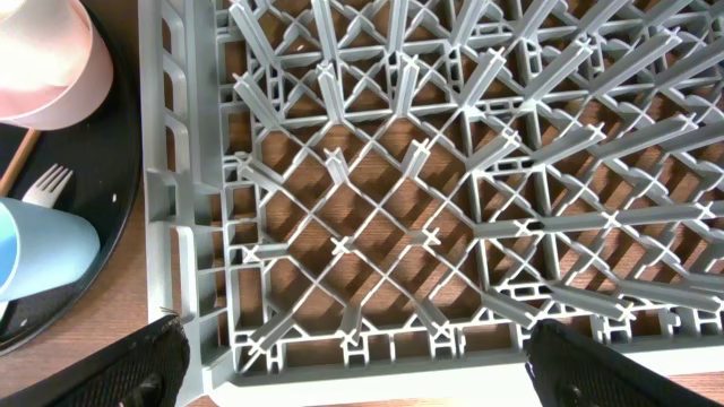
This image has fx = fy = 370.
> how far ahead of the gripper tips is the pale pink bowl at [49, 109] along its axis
About 19.9 cm
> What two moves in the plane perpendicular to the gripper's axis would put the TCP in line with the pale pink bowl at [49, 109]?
Left: 22.9 cm, up: 2.3 cm
